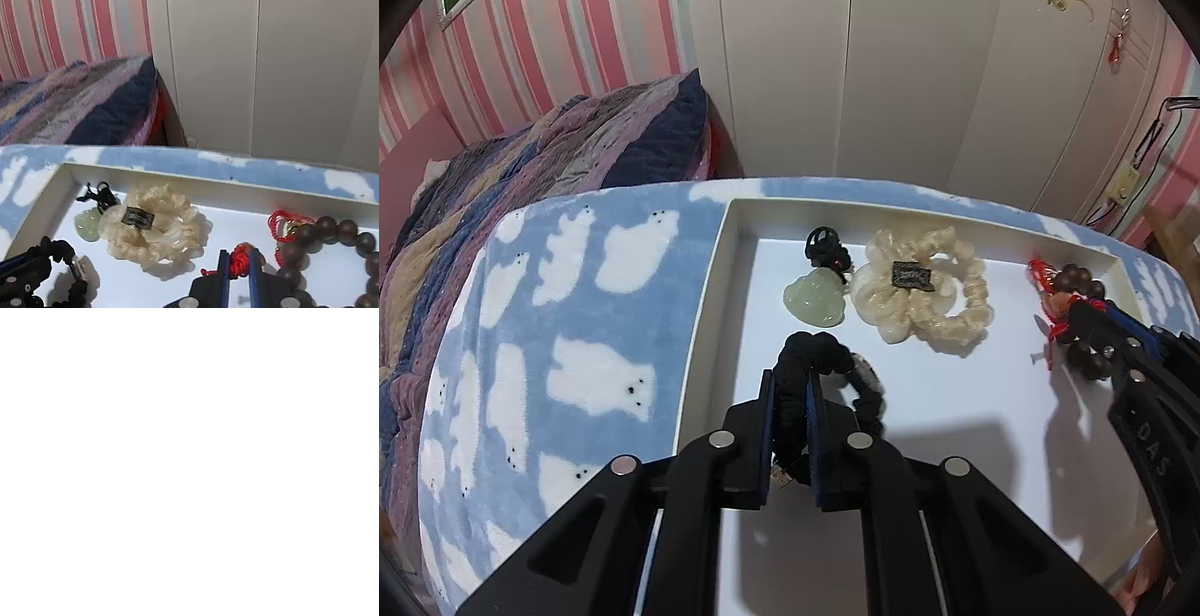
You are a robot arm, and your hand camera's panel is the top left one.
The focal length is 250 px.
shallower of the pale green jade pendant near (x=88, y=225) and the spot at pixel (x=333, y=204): the spot at pixel (x=333, y=204)
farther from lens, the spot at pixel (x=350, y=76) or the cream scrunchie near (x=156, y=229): the spot at pixel (x=350, y=76)
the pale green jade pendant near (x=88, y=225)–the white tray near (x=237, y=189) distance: 13.6 cm
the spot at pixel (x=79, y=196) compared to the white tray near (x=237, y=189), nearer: the white tray near (x=237, y=189)
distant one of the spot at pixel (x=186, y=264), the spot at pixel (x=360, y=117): the spot at pixel (x=360, y=117)
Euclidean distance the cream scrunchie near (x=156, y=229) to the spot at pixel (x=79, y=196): 11.0 cm
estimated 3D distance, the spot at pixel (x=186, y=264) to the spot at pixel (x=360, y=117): 95.7 cm
